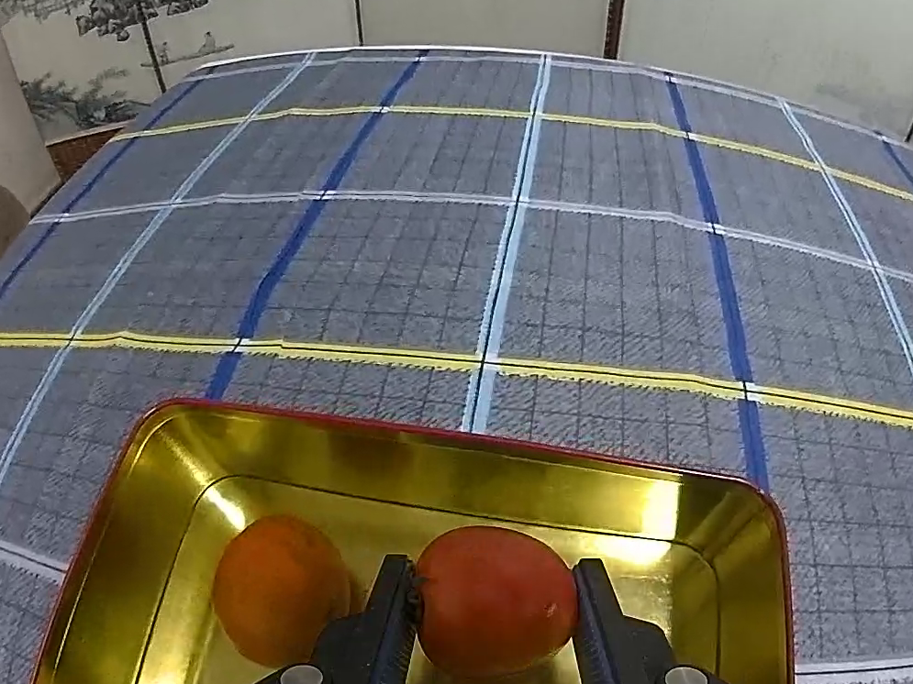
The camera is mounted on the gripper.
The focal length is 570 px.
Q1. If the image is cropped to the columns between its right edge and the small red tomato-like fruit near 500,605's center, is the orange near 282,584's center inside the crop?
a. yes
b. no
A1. b.

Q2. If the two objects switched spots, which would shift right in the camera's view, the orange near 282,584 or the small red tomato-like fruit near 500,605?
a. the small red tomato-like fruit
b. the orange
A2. b.

